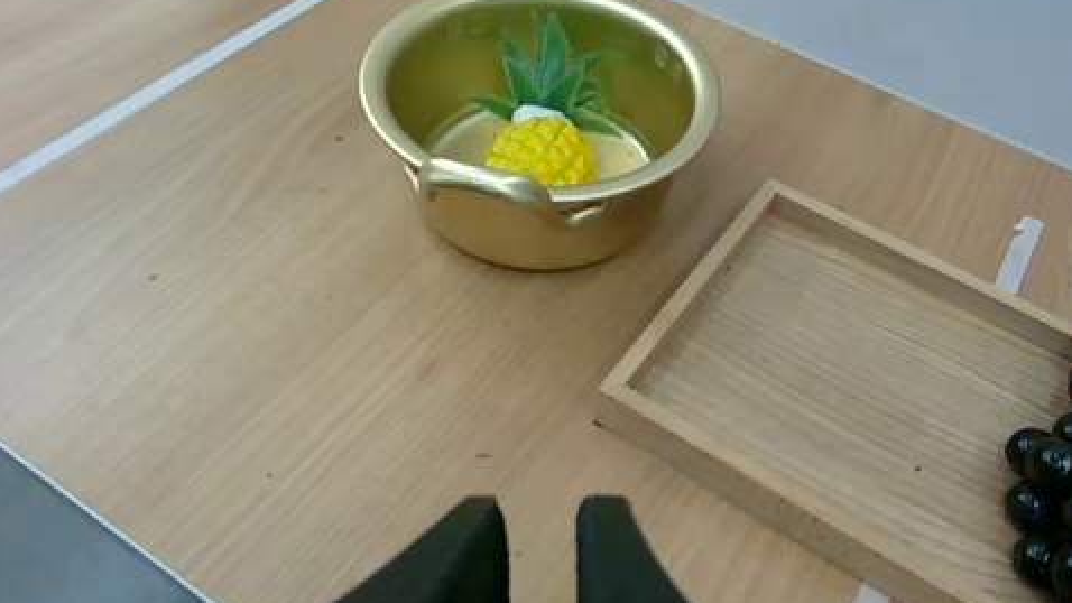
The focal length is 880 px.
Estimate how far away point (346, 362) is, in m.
0.379
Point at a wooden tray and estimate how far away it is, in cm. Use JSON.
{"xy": [828, 375], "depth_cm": 39.0}
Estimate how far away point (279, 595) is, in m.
0.312
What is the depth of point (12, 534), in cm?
109.8
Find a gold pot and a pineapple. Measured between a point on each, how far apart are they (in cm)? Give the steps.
Gold pot: pixel (436, 57), depth: about 44.5 cm
Pineapple: pixel (555, 101), depth: about 43.7 cm
Difference in the image plane: about 6.6 cm
Depth difference = 44.5 - 43.7 = 0.8 cm
Total distance = sqrt(difference in the image plane^2 + depth difference^2) = sqrt(6.6^2 + 0.8^2) = 6.6 cm
